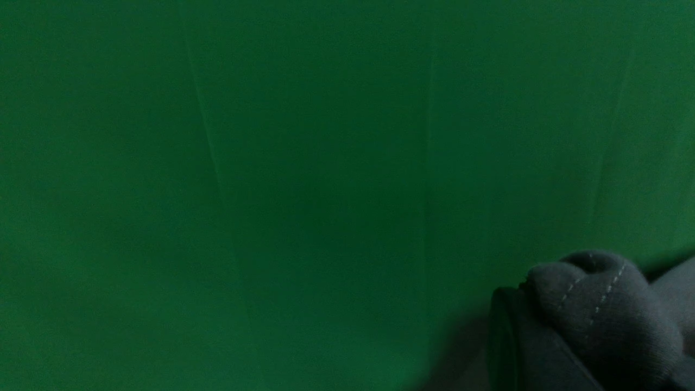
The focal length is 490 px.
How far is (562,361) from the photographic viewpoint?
8.7 centimetres

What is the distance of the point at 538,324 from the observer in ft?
0.322

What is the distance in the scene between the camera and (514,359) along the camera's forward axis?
98 millimetres

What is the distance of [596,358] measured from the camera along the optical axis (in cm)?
9.1

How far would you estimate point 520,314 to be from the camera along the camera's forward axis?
101 mm

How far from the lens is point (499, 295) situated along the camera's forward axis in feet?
0.367
